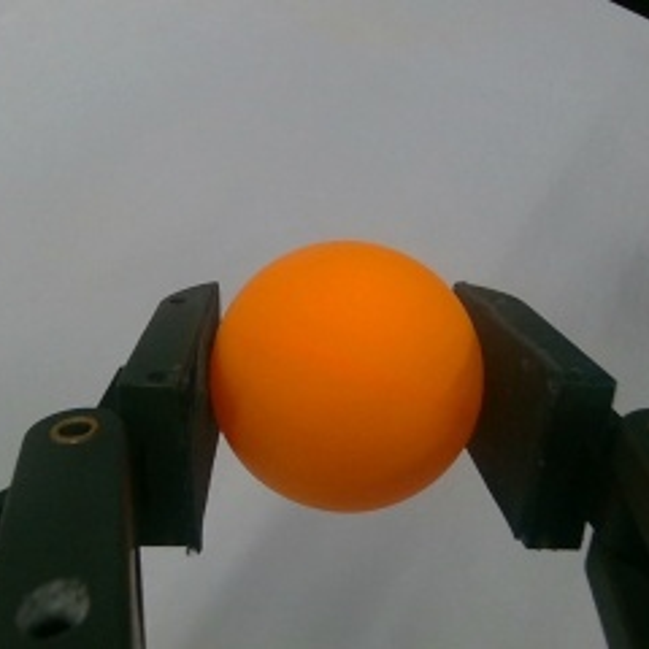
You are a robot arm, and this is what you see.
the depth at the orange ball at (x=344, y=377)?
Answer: 8.1 centimetres
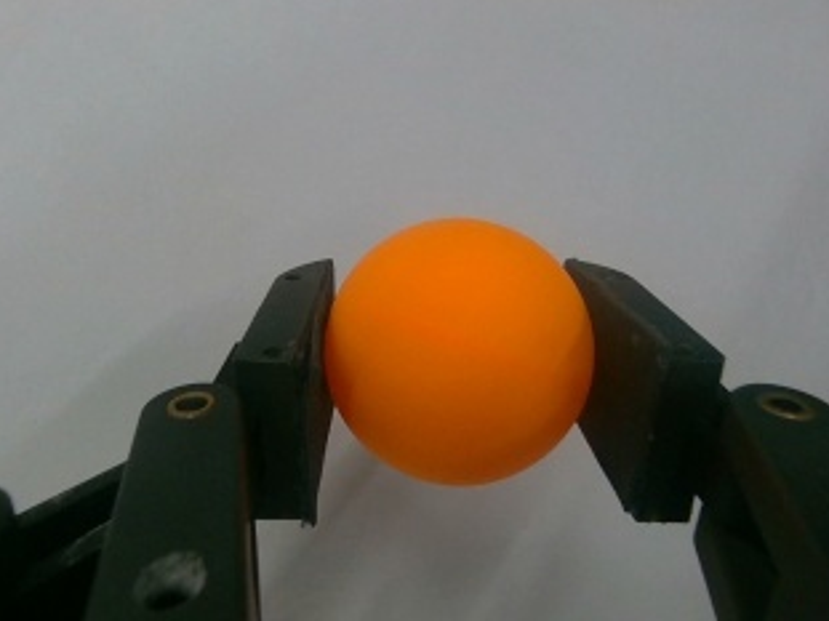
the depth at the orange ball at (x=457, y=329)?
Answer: 8.2 centimetres
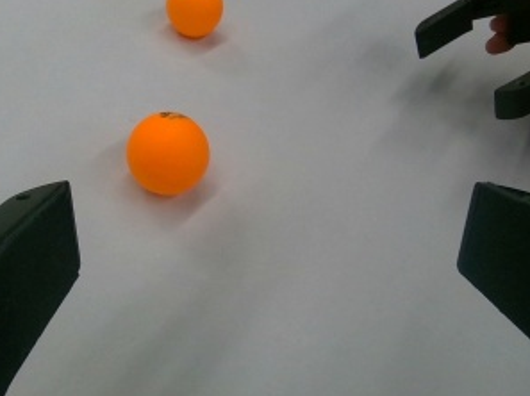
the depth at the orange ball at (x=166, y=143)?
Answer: 17.4 centimetres
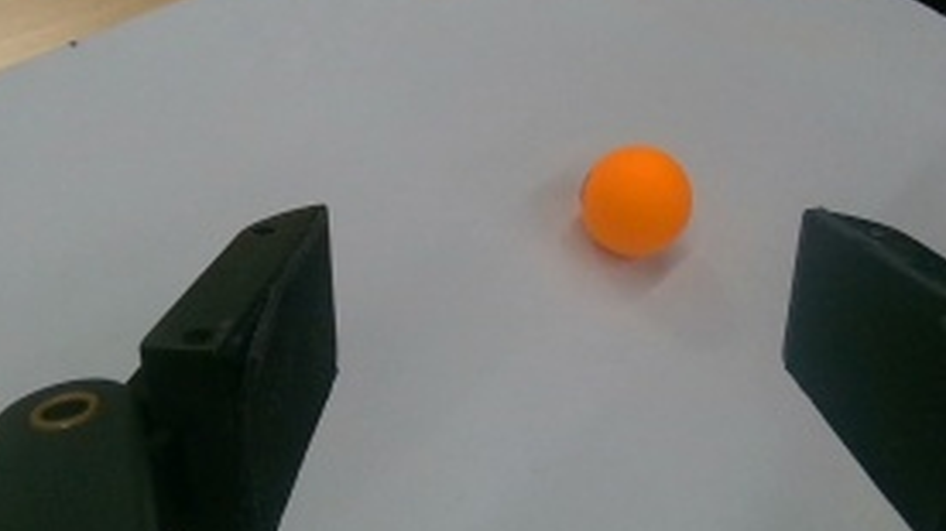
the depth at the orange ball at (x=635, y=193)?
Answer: 26.0 centimetres
